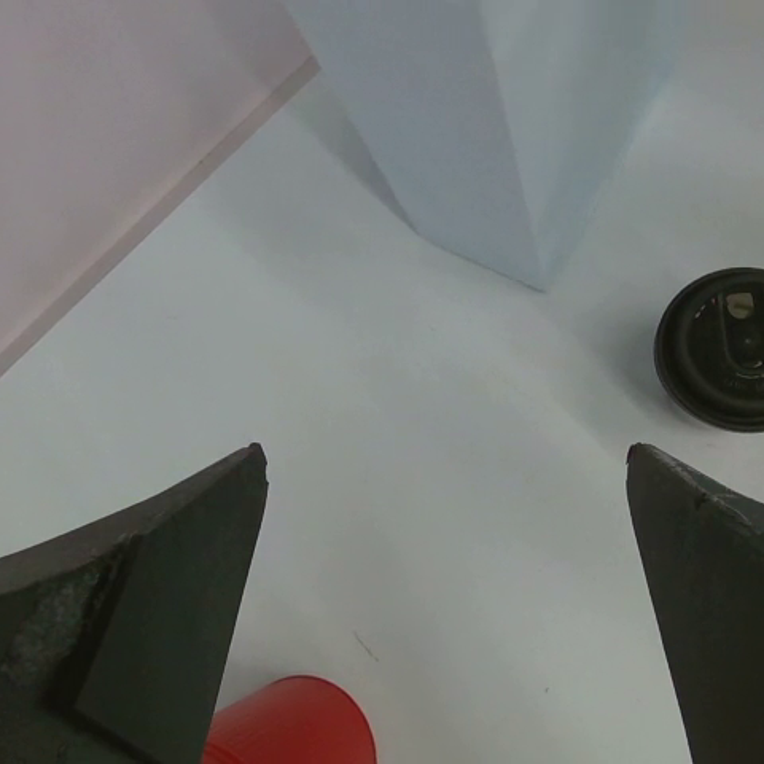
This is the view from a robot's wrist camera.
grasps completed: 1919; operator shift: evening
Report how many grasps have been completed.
1919 grasps have been completed.
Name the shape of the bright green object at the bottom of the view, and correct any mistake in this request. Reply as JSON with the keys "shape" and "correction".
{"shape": "rounded, like a cup", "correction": "The object at the bottom is red, not green."}
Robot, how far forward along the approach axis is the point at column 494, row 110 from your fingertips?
178 mm
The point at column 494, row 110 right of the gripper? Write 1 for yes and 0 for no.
1
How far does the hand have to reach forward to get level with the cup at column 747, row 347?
137 mm
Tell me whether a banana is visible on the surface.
No, there's no banana.
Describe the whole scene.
Two dark gripper fingers reach over a white surface. A red, cup-like object lies near the bottom, and a round black lid is at the right edge. A pale blue, flat-sided object stands at the top, with a pale pinkish panel in the upper left corner.
